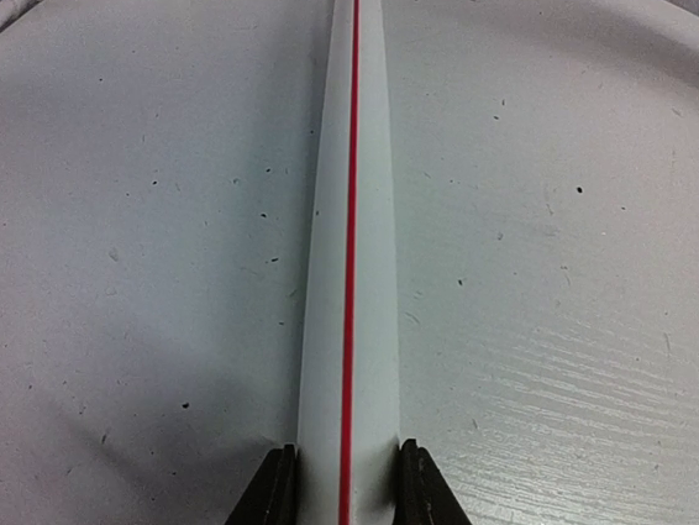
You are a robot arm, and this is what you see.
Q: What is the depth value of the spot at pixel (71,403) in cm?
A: 10.7
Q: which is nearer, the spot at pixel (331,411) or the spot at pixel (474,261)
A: spot at pixel (331,411)
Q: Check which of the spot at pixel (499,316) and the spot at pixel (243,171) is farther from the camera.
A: spot at pixel (243,171)
